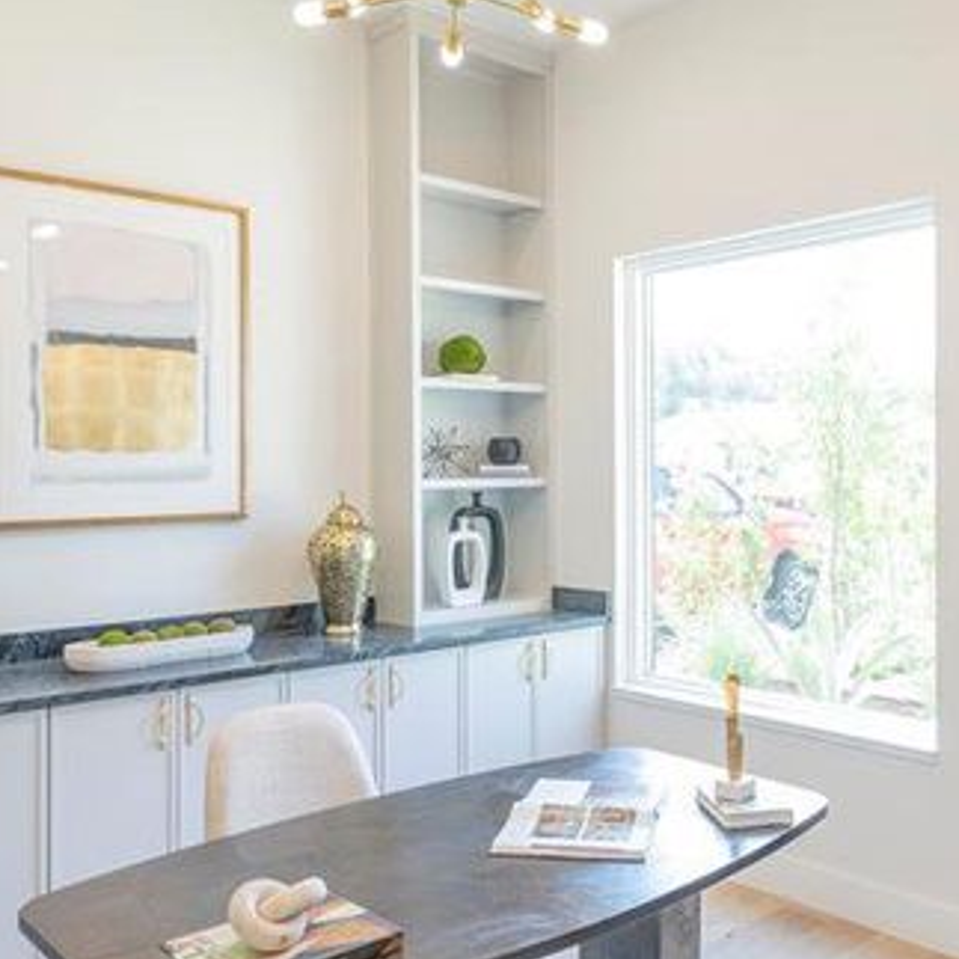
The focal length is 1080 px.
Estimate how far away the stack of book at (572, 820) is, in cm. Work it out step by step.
Opposite edges: (505, 818), (654, 824)
True size ≈ 30.1 cm
Size in the image = √((654 - 505)² + (824 - 818)²) = 149 px
Depth = focal length · true size / size in the image = 1080 · 30.1 / 149 = 218.2 cm
